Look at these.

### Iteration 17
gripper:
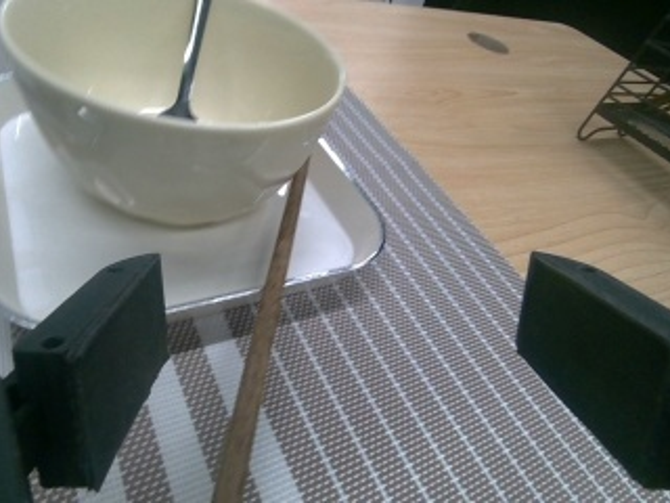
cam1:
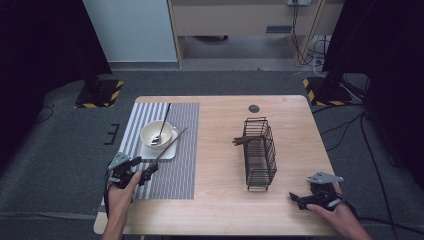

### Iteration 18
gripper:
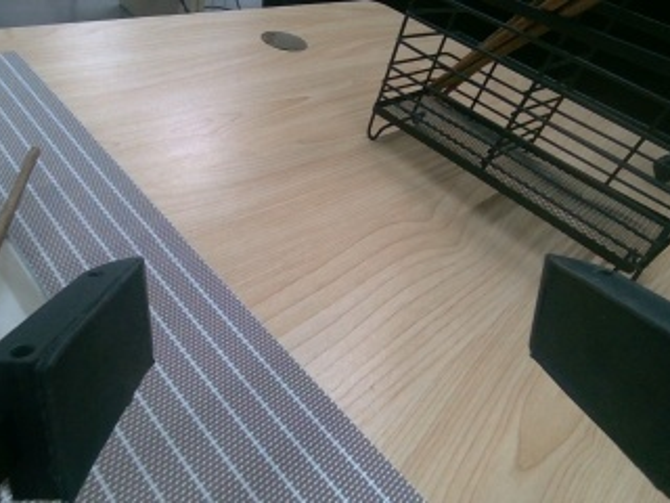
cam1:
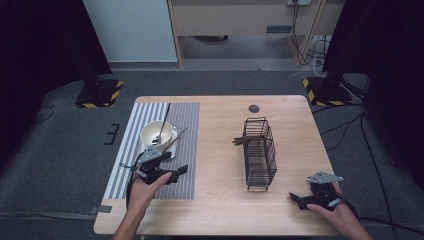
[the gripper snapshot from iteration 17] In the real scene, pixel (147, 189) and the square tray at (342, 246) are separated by 9.1 cm, point to point.
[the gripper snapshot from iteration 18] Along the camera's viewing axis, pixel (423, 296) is 25.7 cm out.
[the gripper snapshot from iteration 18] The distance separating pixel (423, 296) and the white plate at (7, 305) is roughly 20.3 cm.
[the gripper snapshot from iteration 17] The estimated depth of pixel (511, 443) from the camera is 16.9 cm.
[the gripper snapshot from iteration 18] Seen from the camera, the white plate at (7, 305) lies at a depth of 18.1 cm.
